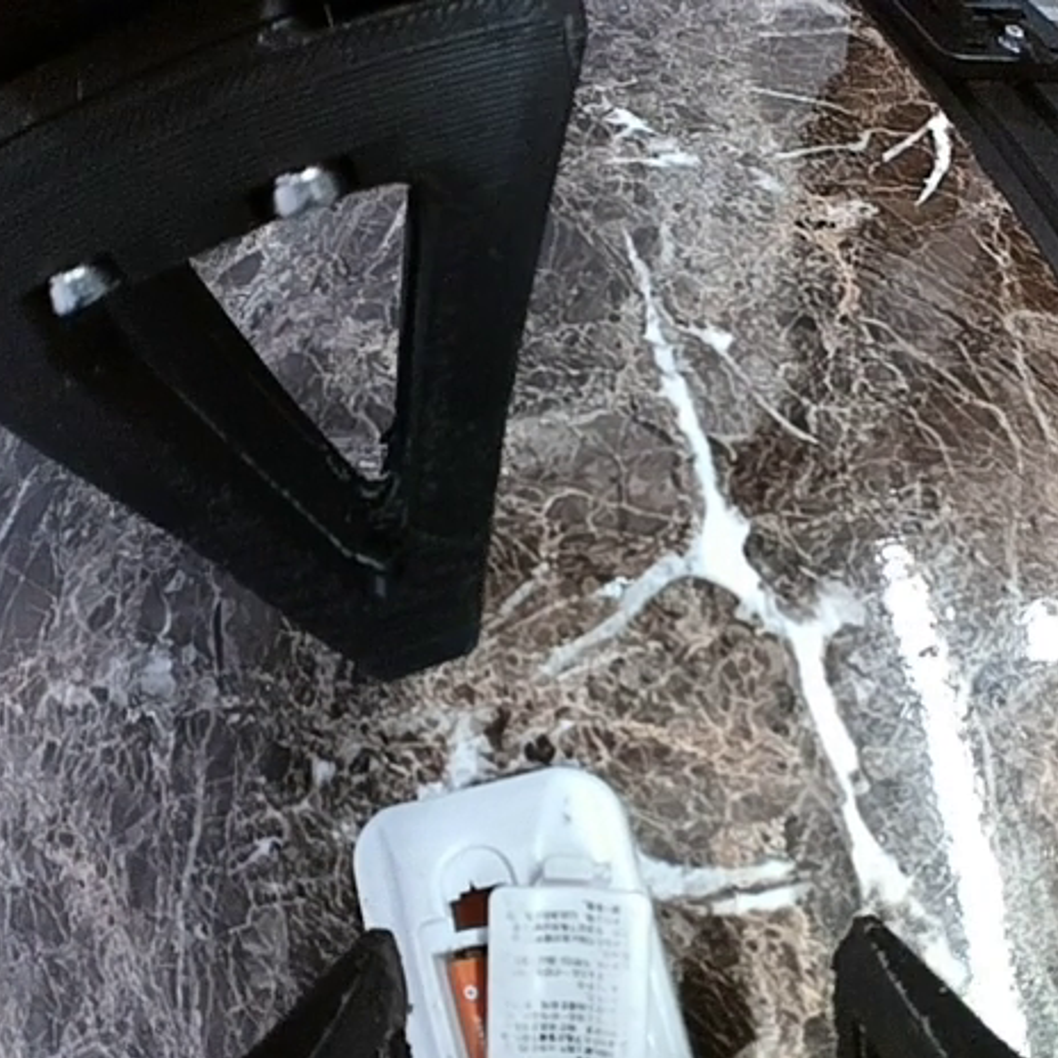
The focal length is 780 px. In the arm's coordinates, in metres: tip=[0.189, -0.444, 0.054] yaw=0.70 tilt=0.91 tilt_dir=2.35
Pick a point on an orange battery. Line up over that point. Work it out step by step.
Orange battery: pixel (470, 963)
Where the gripper would land: (631, 962)
Gap right in the picture ≈ -0.027 m
Gap up in the picture ≈ -0.001 m
Picture right, in the arm's axes = (cos(yaw), sin(yaw)) = (cos(0.70), sin(0.70)) = (0.765, 0.644)
Picture up, in the arm's axes = (-sin(yaw), cos(yaw)) = (-0.644, 0.765)
Move = gap right × picture right + gap up × picture up = -0.027 × (0.765, 0.644) + (-0.001) × (-0.644, 0.765) = (-0.020, -0.018) m
New position = tip + move = (0.189, -0.444) + (-0.020, -0.018) = (0.169, -0.462) m
Distance to move = √((-0.020)² + (-0.018)²) = 0.027 m
Already lined up (within 0.02 m)? 0.027 ≥ 0.02, so no
